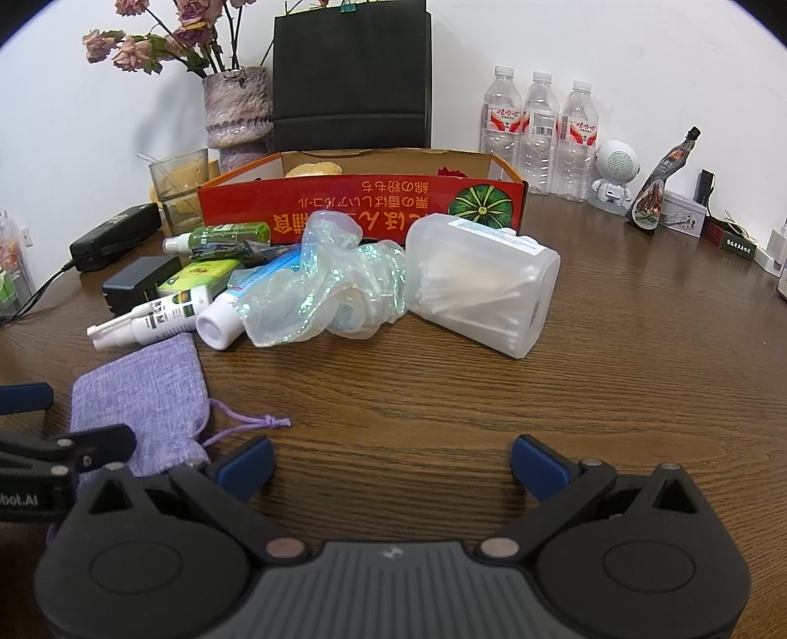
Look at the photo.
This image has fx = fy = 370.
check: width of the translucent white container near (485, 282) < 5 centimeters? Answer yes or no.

no

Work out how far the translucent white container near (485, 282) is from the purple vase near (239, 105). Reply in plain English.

Roughly 57.2 centimeters.

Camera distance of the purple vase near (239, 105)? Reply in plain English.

About 47.6 centimeters from the camera.

